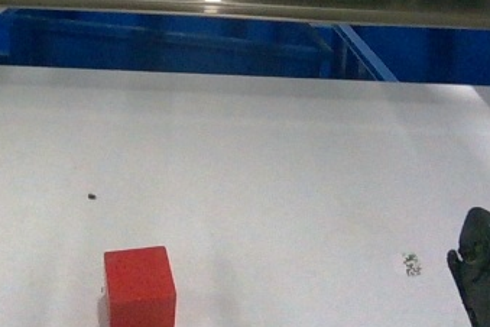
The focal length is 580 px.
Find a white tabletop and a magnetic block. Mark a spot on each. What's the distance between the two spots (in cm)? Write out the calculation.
White tabletop: at (268, 151), depth ≈ 47.1 cm
Magnetic block: at (139, 294), depth ≈ 29.9 cm
Gap across the image ≈ 11.2 cm
Depth gap = 47.1 - 29.9 = 17.2 cm
Total distance = sqrt(gap across the image^2 + depth gap^2) = sqrt(11.2^2 + 17.2^2) = 20.5 cm
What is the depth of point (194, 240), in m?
0.379
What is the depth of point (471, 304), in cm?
9.5
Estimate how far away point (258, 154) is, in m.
0.468
